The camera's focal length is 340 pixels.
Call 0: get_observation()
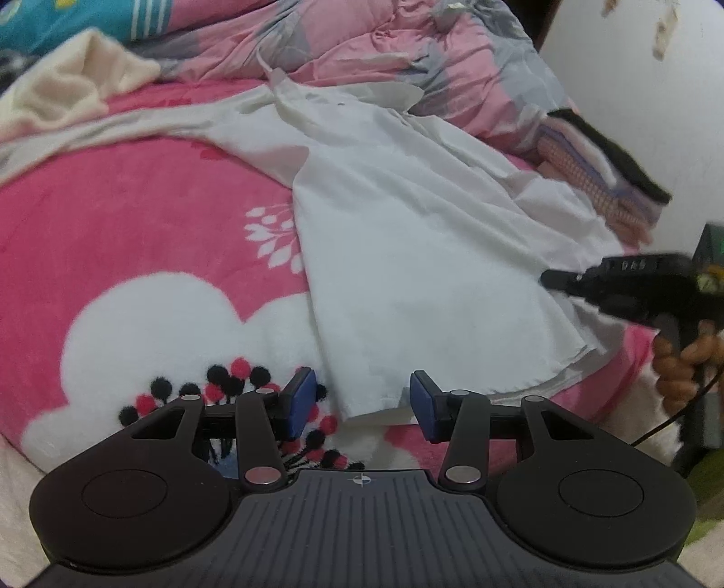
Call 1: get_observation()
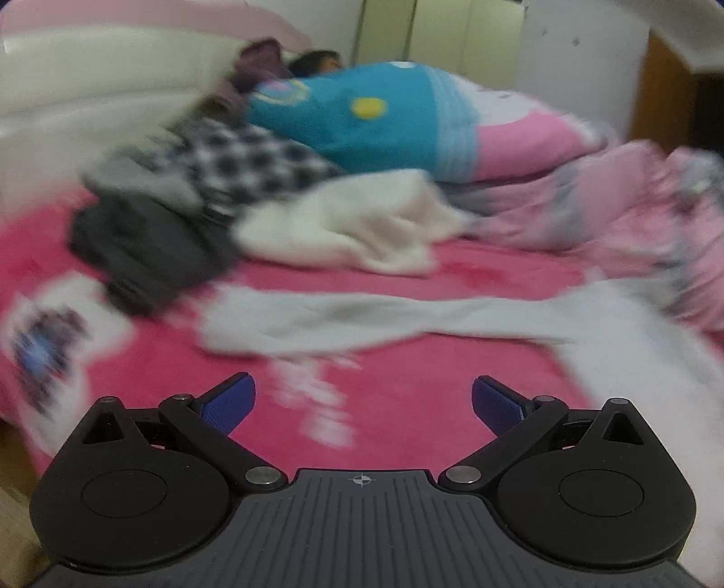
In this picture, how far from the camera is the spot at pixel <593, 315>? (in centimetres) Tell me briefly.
Around 45.3 cm.
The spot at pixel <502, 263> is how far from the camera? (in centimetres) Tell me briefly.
Estimated at 57.0 cm.
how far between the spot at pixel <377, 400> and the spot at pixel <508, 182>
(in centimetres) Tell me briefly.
Around 56.2 cm.
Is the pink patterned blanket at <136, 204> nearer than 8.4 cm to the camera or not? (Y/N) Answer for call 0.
N
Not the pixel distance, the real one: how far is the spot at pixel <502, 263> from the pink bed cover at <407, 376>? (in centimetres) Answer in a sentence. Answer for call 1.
I get 36.4 cm.
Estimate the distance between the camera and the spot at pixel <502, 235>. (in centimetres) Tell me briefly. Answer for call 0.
Roughly 26.1 cm from the viewpoint.
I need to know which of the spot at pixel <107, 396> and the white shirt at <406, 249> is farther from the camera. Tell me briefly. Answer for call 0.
The white shirt at <406, 249>, by depth.
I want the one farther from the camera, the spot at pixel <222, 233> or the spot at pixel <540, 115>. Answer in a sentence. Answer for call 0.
I'd go with the spot at pixel <540, 115>.
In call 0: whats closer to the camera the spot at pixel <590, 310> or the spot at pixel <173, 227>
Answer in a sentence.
The spot at pixel <173, 227> is the nearer one.
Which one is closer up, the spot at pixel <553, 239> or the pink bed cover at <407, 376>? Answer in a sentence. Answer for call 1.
It's the pink bed cover at <407, 376>.
